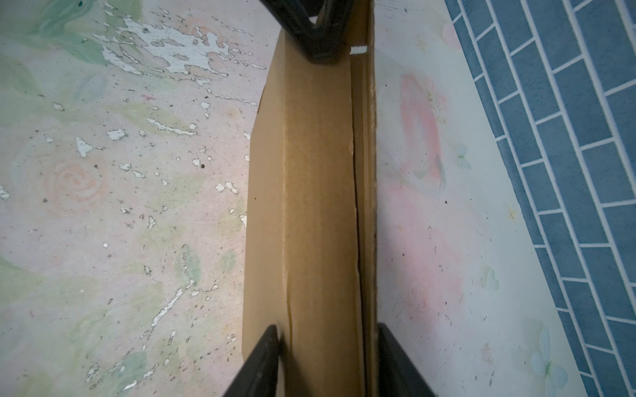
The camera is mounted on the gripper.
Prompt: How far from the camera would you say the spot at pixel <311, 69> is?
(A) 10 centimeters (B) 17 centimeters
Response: (A) 10 centimeters

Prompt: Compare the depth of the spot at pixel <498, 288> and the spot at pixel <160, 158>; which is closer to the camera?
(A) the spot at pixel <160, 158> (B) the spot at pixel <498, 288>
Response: (A) the spot at pixel <160, 158>

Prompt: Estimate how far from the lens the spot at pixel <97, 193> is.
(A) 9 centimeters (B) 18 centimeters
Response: (B) 18 centimeters

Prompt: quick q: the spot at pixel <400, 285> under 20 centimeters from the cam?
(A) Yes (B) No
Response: (B) No

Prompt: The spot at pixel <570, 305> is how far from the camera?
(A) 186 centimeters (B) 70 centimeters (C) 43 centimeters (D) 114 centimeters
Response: (C) 43 centimeters

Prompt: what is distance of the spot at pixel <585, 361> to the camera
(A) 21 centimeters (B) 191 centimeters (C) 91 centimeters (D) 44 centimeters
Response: (D) 44 centimeters

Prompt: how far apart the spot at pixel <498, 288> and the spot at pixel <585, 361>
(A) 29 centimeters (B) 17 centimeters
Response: (A) 29 centimeters

